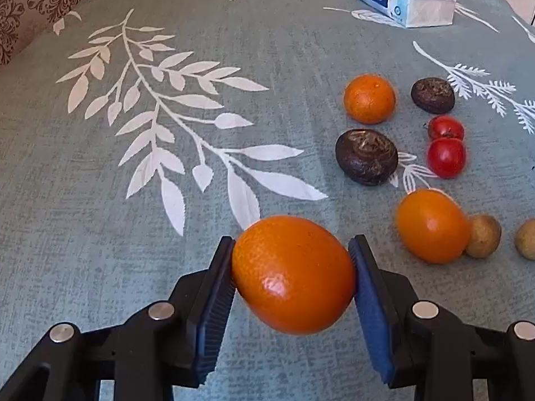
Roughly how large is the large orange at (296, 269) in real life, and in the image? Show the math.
Actual span ≈ 3.4 cm
Endpoints: (253, 313), (332, 234)
Span in pixels = √((332 − 253)² + (313 − 234)²) = 112 px
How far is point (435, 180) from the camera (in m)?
0.228
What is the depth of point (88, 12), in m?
0.405
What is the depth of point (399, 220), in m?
0.183
